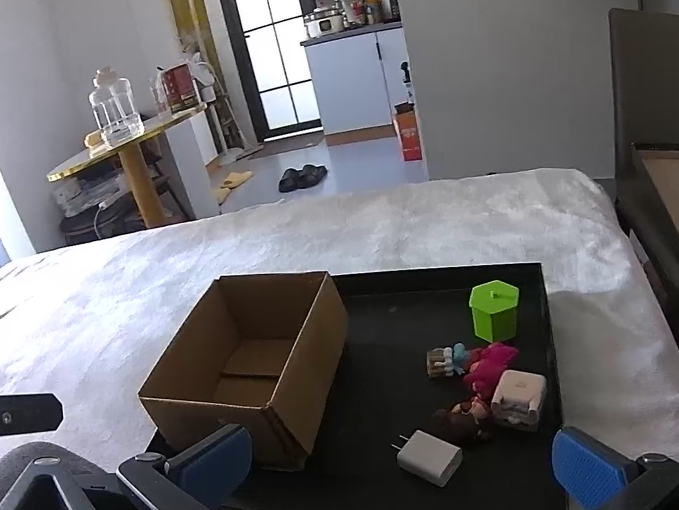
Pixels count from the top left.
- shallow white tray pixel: not in view
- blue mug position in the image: blue mug not found
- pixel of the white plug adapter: (x=429, y=456)
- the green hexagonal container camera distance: 48.8 centimetres
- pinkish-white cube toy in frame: true
